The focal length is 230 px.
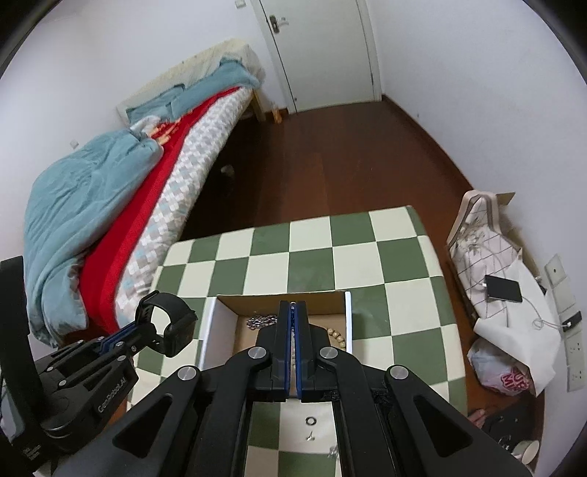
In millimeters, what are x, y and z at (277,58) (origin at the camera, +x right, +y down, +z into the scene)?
(-130, -1655, 1441)

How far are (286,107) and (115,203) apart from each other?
1846mm

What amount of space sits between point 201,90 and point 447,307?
195.4 centimetres

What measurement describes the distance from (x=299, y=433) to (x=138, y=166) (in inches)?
35.56

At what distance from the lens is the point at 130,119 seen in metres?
1.618

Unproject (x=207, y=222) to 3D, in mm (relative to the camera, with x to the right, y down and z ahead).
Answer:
(-474, -149, 1208)

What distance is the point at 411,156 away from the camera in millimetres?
1140

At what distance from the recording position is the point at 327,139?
1432 millimetres

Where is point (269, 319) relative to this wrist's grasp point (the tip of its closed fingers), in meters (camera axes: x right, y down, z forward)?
(-0.034, 0.067, 0.192)

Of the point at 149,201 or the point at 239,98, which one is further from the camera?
the point at 239,98

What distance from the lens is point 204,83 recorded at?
1.376 metres

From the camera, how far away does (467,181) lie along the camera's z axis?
2.733ft

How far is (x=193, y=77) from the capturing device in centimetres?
144.1

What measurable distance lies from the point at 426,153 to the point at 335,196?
70.4 centimetres

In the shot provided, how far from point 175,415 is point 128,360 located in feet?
0.315

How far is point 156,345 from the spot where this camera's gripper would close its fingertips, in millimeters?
127

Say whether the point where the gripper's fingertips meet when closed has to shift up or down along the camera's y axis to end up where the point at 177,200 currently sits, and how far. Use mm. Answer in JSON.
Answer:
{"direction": "up", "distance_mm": 187}

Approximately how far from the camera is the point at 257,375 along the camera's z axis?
0.071m

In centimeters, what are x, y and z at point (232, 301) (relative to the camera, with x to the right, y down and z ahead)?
(-8.2, 7.0, 29.6)

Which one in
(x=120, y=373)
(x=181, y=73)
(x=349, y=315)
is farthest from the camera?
(x=181, y=73)

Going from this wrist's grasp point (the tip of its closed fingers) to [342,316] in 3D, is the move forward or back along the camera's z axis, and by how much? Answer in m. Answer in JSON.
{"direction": "forward", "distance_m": 0.172}

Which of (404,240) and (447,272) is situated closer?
(404,240)

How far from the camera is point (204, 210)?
1.287 m

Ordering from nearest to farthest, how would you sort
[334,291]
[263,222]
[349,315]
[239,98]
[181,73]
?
[349,315], [334,291], [263,222], [239,98], [181,73]

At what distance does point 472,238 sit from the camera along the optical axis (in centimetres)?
53.4

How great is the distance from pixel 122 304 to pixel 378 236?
557mm

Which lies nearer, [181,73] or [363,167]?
[363,167]
